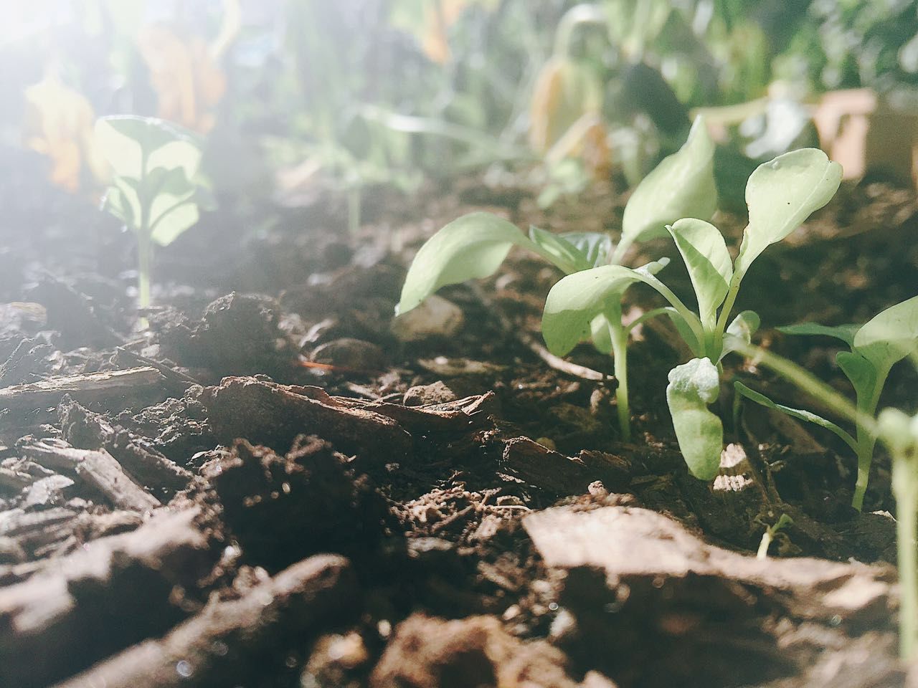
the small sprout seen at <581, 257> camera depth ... 15 cm
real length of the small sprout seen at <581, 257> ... 6 cm
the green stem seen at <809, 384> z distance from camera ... 12 cm
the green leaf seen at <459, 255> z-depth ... 14 cm
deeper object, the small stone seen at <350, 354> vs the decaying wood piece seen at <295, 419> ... the small stone
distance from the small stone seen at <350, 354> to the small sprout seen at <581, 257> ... 5 cm
